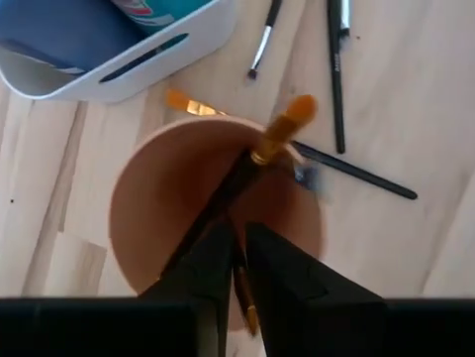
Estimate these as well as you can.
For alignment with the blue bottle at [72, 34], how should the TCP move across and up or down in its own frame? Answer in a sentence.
It's 7.0 centimeters left and 6.8 centimeters up.

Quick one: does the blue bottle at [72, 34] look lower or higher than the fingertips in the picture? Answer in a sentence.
In the picture, the blue bottle at [72, 34] appears higher than the fingertips.

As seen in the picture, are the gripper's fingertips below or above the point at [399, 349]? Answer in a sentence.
The gripper's fingertips appear above the point at [399, 349] in the picture.

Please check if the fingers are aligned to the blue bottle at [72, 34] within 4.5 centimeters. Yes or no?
No

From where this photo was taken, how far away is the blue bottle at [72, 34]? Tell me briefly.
Depth: 13.7 centimeters.

